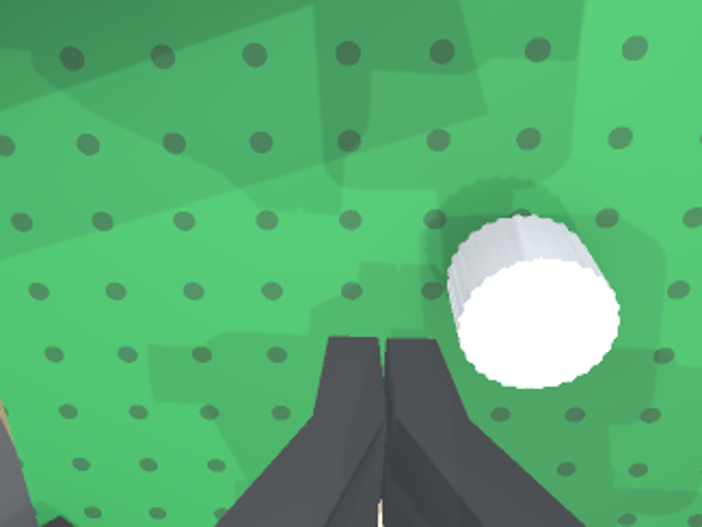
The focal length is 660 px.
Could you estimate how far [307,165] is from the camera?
136 mm

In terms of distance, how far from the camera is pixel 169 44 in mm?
123

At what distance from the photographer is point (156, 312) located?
15.5 centimetres

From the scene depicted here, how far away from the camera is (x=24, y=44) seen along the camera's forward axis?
0.123m

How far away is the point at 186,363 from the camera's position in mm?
163

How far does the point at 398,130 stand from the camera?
5.19 inches

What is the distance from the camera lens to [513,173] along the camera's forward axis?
13.7cm

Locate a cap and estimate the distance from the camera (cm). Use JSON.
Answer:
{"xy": [530, 303], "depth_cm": 13.2}
